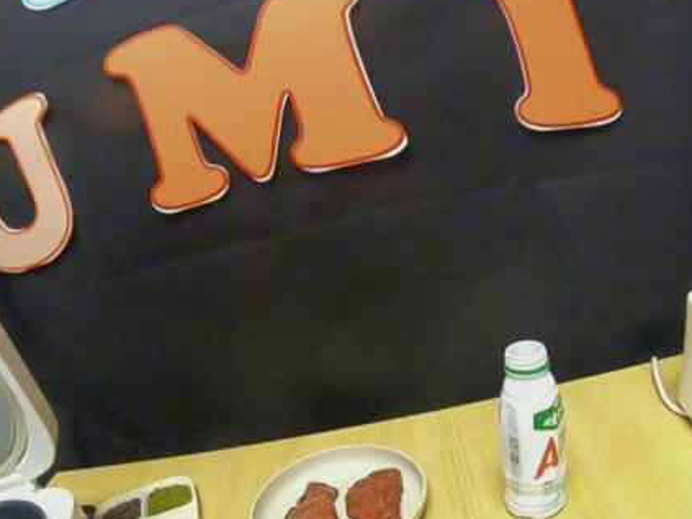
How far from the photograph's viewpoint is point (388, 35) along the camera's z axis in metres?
0.646

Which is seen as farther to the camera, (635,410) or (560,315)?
(560,315)

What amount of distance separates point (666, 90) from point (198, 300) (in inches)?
30.90

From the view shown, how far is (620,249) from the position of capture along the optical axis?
2.269 feet

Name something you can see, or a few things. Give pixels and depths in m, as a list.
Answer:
- plate [350,505]: 0.519 m
- bottle [532,433]: 0.414 m

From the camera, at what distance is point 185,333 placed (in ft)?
2.451

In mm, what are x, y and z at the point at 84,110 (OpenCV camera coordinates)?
(-369, -267, 674)

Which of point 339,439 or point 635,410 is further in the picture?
point 339,439

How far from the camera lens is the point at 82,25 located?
64.3 cm

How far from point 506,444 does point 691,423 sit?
0.275 metres

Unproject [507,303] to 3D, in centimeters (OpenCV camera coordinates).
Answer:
(23.1, 6.4, 72.0)

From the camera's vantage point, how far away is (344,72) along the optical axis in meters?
0.660

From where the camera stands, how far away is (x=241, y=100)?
67.1 cm

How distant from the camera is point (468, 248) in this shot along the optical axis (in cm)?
70.6

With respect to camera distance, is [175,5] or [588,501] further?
[175,5]

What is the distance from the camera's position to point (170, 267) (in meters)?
0.726

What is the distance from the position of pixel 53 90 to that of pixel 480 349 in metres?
0.773

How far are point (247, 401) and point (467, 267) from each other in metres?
0.402
